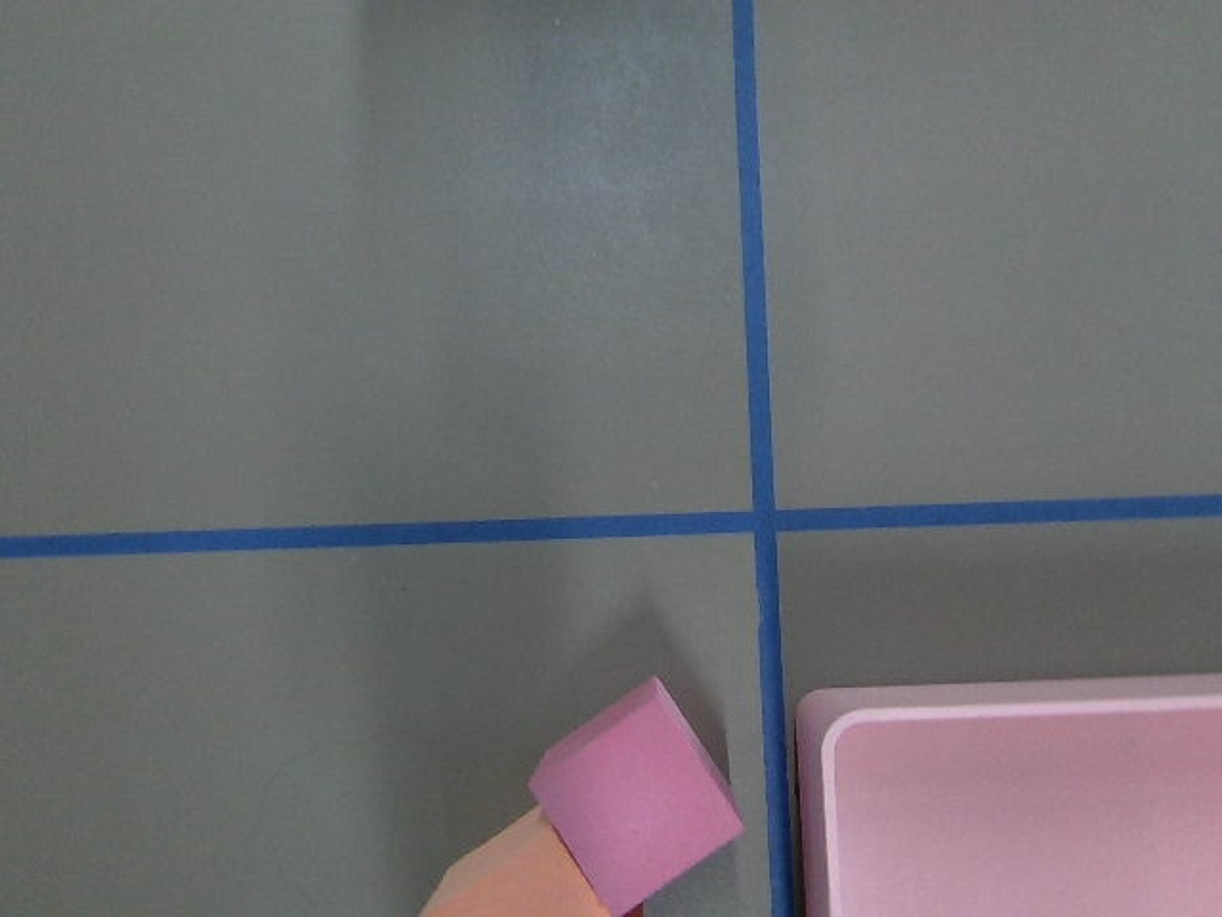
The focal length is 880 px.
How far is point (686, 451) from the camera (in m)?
0.40
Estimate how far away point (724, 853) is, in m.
0.39
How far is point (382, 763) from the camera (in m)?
0.39
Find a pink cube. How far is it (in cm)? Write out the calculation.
Pixel: (634, 793)
Edge pixels: (566, 844), (706, 750)
Size in the image = √((706 - 566)² + (844 - 750)²) = 169 px
Physical size ≈ 6.0 cm
Depth = focal length · physical size / size in the image = 880 · 6.0 / 169 = 31.2 cm
